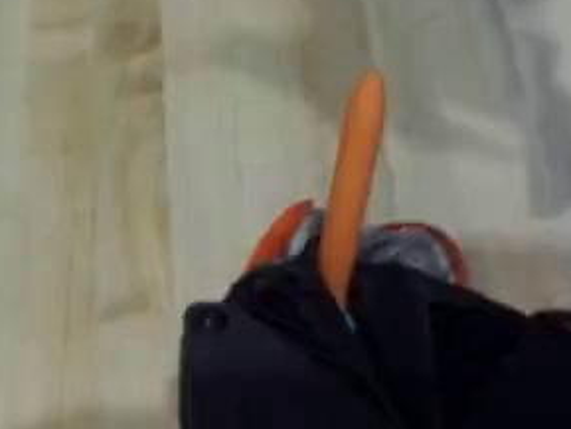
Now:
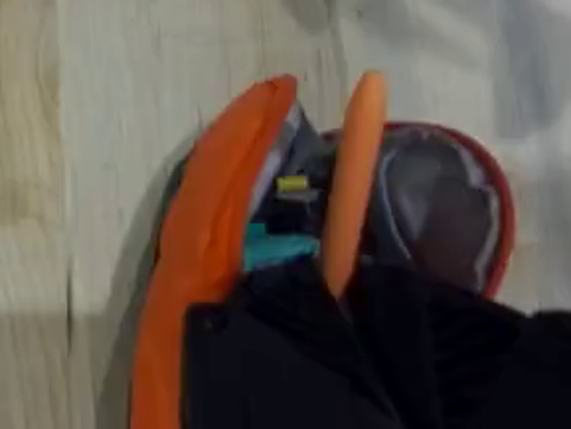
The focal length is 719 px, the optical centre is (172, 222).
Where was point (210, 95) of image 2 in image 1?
[280, 210]
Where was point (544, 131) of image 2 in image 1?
out of view
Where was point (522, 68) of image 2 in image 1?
[557, 154]
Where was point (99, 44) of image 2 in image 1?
[197, 182]
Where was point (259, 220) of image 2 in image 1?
hidden
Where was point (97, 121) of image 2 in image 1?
[197, 238]
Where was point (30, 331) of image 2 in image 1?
[154, 389]
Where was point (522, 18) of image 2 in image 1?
[557, 111]
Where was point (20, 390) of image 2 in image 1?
out of view
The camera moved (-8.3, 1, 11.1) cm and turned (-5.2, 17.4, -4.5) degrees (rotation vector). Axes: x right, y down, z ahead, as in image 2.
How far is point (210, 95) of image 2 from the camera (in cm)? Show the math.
In image 1: (280, 210)
Lens distortion: small
Corrected for the turn = (280, 210) rotated by (5.2, -17.4, 4.5) degrees = (63, 144)
Disparity in x = 63 - 210 = -147 px
Pixels from centre = 63 - 172 = -109 px
Depth = (focal length * move right - pixels from centre * move ahead) / disparity = (719 * (-8.3) - (-109) * 11.1) / (-147) = (-5967.7 - (-1209.9)) / (-147) = -4757.8 / (-147) = 32.4 cm
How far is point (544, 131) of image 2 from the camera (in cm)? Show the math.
In image 1: out of view, so can't triangulate
Depth ≈ 36.4 cm
